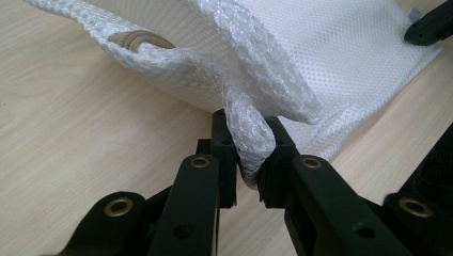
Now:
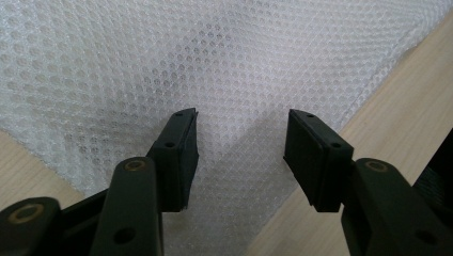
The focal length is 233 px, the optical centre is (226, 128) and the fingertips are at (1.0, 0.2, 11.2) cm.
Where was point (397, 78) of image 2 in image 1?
[348, 150]
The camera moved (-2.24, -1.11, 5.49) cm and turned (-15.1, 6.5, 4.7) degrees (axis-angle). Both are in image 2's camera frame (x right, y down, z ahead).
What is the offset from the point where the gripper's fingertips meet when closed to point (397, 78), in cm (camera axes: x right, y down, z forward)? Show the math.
Same point in image 1: (348, 150)
Lens distortion: small
Without the rotation = (348, 150) rotated by (15.1, -6.5, -4.7) degrees = (316, 80)
Disparity in x = 316 − 397 = -81 px
Pixels from centre = 316 − 226 = 90 px
Depth = (focal length × move right − pixels from centre × move ahead) ÷ disparity = (233 × (-2.24) − 90 × 5.49) ÷ (-81) = (-521.92 − 494.1) ÷ (-81) = -1016.02 ÷ (-81) = 12.5 cm
Right of the camera ≈ 9.3 cm
Down from the camera ≈ -2.7 cm
From the fingertips = (right, down, depth) − fingertips = (9.3, -2.7, 12.5) − (1.0, 0.2, 11.2) = (8.3, -2.9, 1.3) cm
Would closing now pinch that exact spot? no
